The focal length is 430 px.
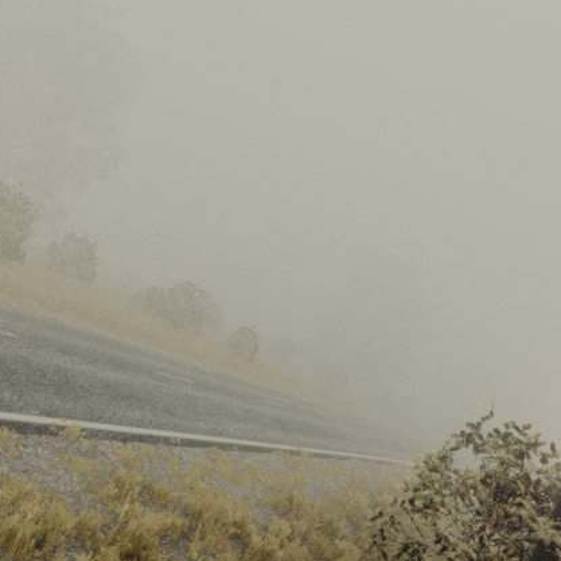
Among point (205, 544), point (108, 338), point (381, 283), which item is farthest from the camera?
point (381, 283)

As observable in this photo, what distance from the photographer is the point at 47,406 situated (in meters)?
6.96

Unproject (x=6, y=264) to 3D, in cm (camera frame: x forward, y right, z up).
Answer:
(2099, -1337, 74)

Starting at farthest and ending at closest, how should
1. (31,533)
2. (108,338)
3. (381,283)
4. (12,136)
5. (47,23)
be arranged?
(381,283), (12,136), (47,23), (108,338), (31,533)

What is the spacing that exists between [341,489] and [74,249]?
20939mm

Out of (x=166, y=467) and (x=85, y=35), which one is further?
(x=85, y=35)

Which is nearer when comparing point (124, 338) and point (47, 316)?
point (47, 316)

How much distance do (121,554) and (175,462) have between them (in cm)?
337

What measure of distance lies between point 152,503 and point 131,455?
106 centimetres

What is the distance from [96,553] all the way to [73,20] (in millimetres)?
34274

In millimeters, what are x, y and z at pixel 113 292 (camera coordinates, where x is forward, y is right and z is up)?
(29502, -11442, -899)

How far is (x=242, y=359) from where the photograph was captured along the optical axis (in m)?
28.1

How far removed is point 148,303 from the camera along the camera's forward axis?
2969 centimetres

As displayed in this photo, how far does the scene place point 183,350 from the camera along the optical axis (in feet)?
69.2

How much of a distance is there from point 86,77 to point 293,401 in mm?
26224

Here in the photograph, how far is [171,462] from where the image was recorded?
7.64m

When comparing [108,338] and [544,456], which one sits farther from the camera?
[108,338]

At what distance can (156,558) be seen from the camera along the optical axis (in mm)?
4677

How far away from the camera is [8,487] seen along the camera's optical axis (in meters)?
4.62

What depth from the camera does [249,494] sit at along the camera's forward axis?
8.09m

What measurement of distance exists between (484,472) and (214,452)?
5.22 m
